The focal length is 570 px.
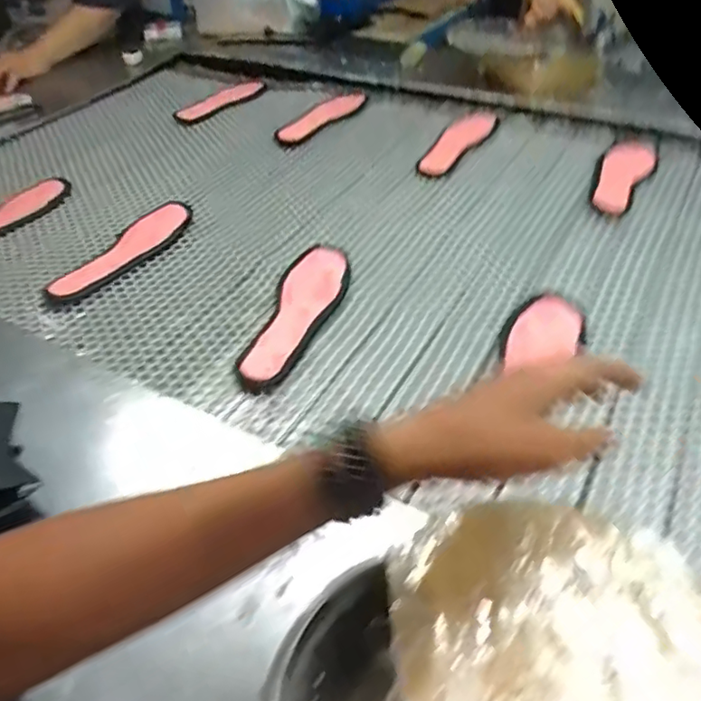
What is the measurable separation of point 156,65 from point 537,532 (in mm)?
1452

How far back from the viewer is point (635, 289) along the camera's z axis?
67.2 cm

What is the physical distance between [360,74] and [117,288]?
0.781 meters

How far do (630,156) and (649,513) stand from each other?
648mm

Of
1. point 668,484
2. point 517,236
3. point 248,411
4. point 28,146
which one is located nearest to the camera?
point 668,484

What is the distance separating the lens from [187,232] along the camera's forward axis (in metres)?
0.809

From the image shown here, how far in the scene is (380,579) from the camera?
1.188 ft

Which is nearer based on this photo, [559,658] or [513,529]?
[559,658]

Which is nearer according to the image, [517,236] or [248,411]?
[248,411]

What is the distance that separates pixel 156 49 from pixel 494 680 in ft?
5.281

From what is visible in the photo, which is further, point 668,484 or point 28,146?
point 28,146

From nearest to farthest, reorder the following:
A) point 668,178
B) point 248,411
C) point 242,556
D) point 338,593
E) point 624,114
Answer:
point 242,556
point 338,593
point 248,411
point 668,178
point 624,114

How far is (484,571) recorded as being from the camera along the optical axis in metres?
0.351

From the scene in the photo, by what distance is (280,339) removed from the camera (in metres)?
0.620

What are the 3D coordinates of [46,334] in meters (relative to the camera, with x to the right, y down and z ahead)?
(-0.356, -0.019, 0.673)

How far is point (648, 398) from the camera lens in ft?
1.814

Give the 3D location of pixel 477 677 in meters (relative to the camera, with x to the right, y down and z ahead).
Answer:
(0.069, 0.178, 0.308)

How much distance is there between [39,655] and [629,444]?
478 mm

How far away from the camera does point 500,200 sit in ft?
2.765

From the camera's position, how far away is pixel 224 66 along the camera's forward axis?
137.4 cm

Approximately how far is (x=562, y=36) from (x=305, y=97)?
1.719ft

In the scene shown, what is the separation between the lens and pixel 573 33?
1.115 metres

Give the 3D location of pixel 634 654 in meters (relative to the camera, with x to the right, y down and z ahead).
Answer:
(0.159, 0.170, 0.315)
